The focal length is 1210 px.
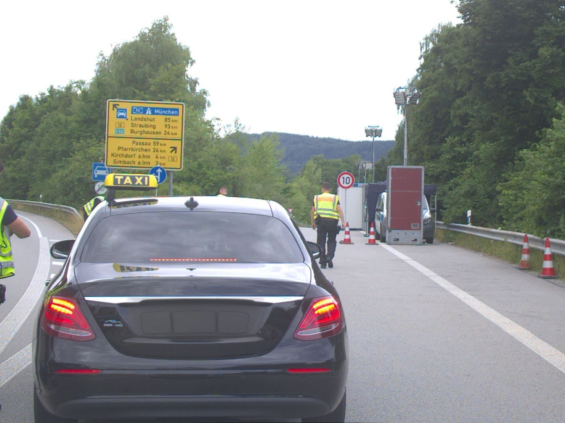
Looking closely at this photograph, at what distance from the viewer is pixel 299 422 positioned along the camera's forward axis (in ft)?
20.9

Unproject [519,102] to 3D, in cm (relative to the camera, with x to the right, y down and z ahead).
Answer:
(835, -380, 4257)

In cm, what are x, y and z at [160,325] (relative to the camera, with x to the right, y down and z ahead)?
(-65, 60, 643)

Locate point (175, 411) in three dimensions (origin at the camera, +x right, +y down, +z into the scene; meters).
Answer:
(-0.55, 1.03, 6.27)

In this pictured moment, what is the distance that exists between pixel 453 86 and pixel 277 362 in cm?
5514

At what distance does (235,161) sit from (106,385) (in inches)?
2269

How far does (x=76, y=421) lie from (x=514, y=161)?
127ft

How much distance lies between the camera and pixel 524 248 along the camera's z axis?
2965cm

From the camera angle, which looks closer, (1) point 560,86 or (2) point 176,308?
(2) point 176,308

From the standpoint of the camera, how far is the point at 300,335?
641cm

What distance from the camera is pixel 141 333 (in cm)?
624

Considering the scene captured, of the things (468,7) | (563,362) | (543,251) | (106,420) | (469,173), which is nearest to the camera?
(106,420)

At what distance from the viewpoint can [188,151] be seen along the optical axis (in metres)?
51.9

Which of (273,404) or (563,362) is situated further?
(563,362)

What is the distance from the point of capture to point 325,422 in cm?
638

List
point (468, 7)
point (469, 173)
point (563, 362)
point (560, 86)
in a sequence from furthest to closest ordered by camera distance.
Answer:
point (469, 173)
point (468, 7)
point (560, 86)
point (563, 362)

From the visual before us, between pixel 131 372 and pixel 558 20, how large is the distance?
130 feet

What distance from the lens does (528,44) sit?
4152 cm

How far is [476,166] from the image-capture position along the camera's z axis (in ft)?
188

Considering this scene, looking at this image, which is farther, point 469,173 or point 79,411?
point 469,173

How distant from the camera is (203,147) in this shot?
61585 millimetres

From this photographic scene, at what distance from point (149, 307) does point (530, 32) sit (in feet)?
120

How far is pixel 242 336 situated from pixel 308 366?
1.27 feet
